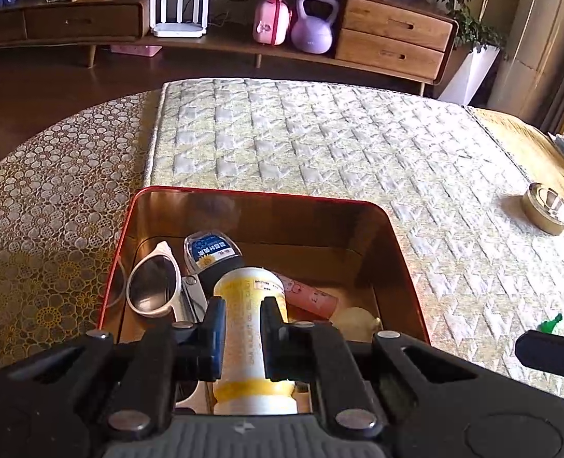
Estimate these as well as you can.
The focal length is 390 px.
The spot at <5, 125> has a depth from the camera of 116.5 centimeters.
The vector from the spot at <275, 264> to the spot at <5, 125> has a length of 141.2 centimeters.
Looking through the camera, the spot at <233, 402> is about 18.0 centimeters away.
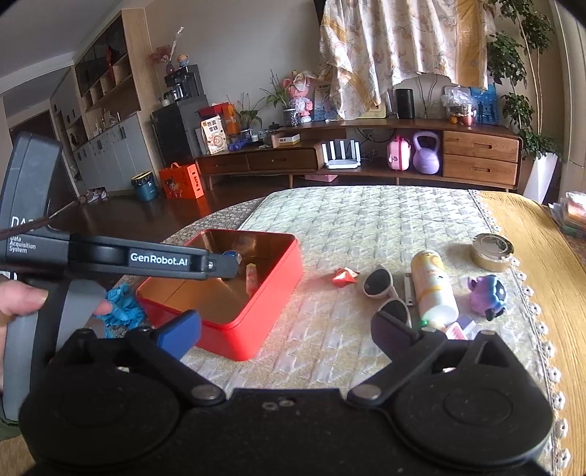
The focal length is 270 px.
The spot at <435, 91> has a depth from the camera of 142.4 centimeters.
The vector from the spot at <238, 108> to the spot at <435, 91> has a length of 163.6 centimeters.
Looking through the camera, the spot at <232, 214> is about 66.5 centimeters away.
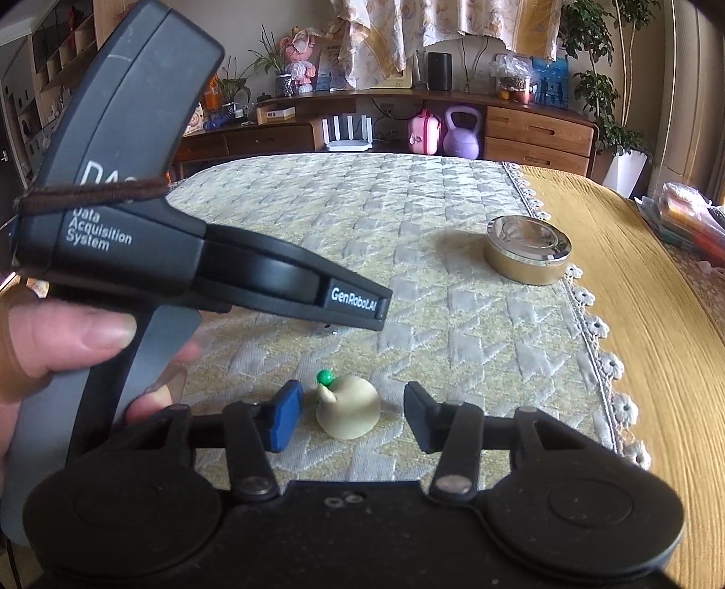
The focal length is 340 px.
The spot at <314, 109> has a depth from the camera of 157.7 centimeters.
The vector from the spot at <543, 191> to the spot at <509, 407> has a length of 34.1 centimeters.
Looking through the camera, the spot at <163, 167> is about 7.1 centimeters away.
